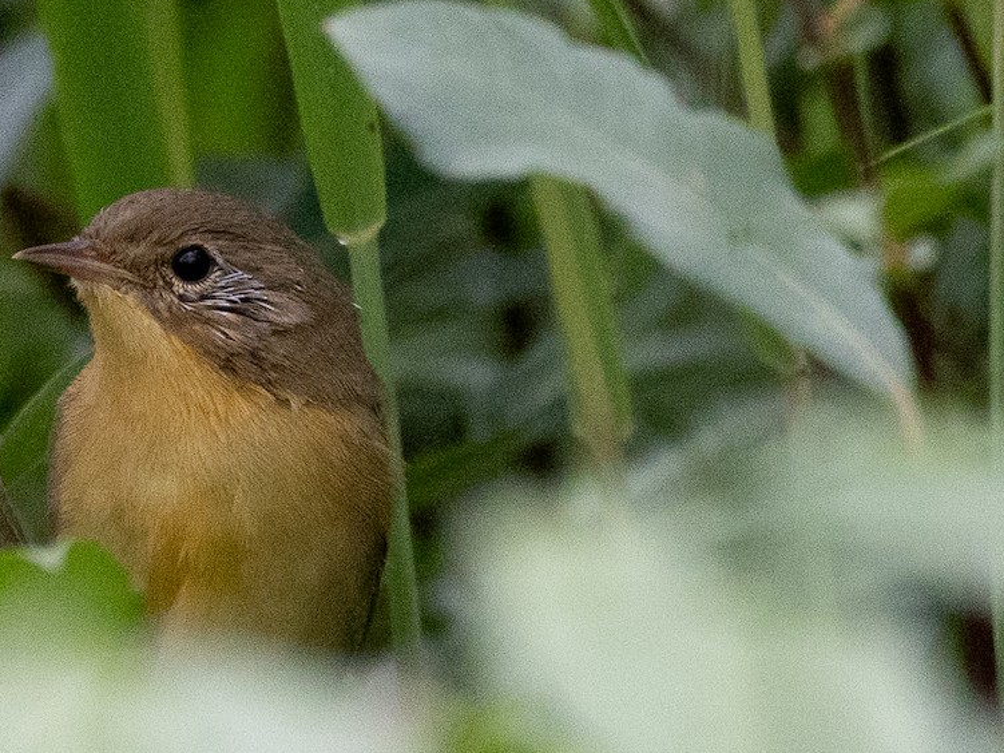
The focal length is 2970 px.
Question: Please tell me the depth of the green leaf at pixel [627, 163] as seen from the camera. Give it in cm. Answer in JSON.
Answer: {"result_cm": 31.5}

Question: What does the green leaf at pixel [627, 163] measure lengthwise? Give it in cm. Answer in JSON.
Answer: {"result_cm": 6.8}

